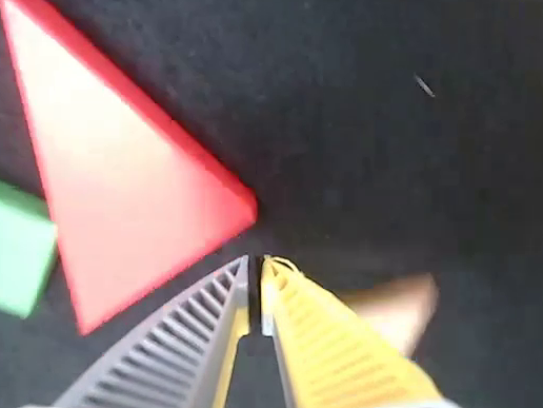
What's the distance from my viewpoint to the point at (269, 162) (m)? It's roughly 0.124m from the lens.
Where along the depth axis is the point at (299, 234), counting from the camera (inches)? About 5.3in.
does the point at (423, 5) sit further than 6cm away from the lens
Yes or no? yes
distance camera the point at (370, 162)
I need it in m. Roughly 0.123m.
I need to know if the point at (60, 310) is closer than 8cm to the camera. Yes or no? no
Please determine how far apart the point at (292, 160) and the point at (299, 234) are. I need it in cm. I get 2.2cm.
